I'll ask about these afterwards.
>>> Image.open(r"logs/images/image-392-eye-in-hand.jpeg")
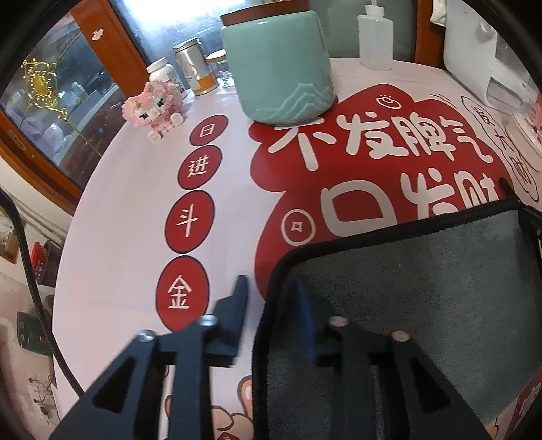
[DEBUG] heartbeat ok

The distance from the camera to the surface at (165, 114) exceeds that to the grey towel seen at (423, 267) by 143 mm.
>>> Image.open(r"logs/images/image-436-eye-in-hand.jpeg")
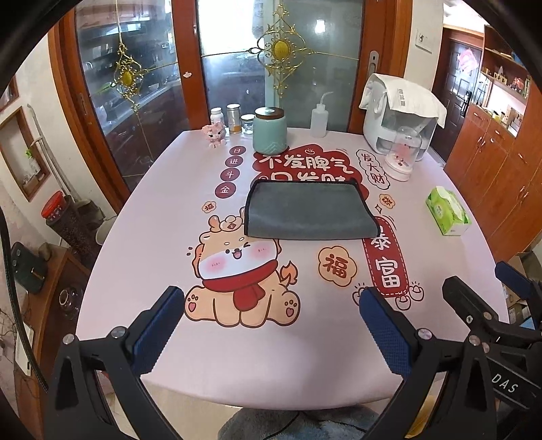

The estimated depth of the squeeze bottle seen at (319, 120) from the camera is 674 mm.
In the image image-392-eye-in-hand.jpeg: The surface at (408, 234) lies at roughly 122 mm from the camera.
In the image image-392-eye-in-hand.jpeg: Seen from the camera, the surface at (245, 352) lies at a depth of 123 mm.
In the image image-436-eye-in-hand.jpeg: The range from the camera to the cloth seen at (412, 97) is 461 mm.
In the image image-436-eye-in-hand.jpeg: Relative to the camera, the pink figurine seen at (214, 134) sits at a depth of 644 mm.
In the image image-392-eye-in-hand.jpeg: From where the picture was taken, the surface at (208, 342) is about 65 mm away.
